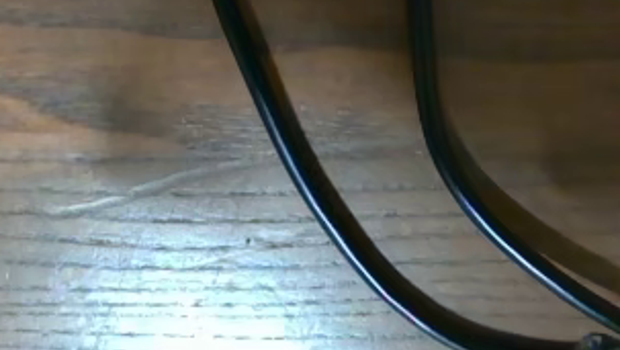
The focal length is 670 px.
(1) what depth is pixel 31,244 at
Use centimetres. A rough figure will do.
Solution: 14 centimetres
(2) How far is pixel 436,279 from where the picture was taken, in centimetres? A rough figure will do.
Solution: 14 centimetres
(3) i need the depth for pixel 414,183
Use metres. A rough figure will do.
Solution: 0.14 metres
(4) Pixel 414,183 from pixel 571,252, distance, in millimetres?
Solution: 33 millimetres
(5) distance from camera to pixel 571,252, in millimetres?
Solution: 138 millimetres
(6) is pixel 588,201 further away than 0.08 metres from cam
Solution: yes
